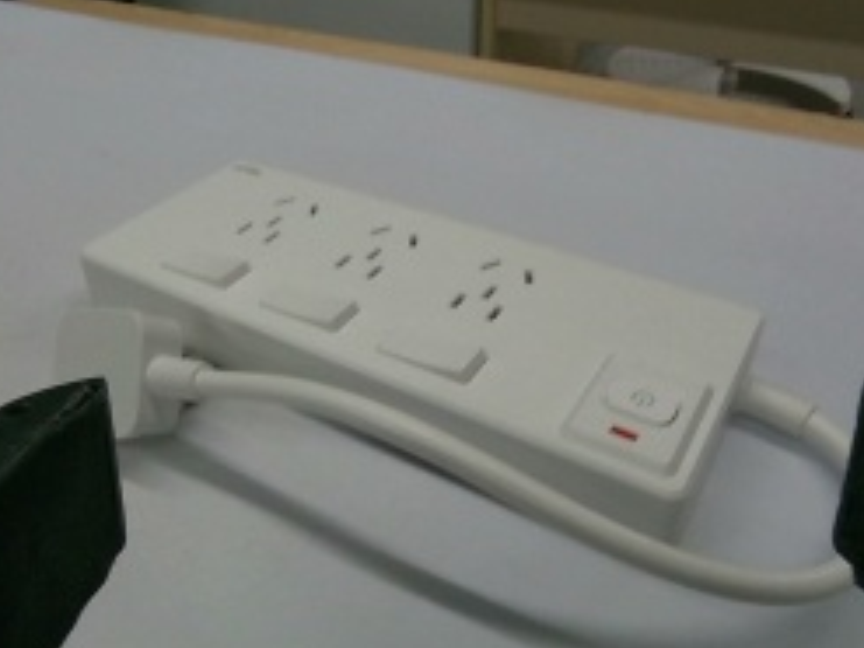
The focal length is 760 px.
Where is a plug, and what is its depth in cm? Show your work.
Pixel: (113, 341)
Endpoints: (120, 309), (120, 436)
Size in the image = 436 - 309 = 127 px
Physical size: about 3.5 cm
Depth = focal length * physical size / size in the image = 760 * 3.5 / 127 = 20.9 cm
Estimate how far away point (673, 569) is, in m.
0.17
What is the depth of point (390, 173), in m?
0.36
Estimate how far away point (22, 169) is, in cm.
37.2
